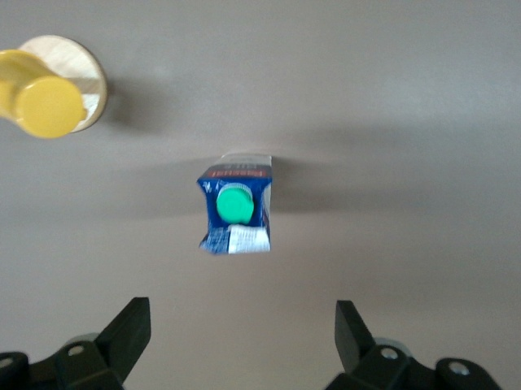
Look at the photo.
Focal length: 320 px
Input: Relative to where the hand is now, is the green cap at [234, 199] left or right?
Output: left
Input: The green cap at [234, 199] is how far from the camera? A rough figure will do.
Output: 0.29 meters
Input: If I want the jaws centered on the green cap at [234, 199] vertically in the wrist view, how far up or down do I go? A rough figure will do.
Output: up 0.05 meters
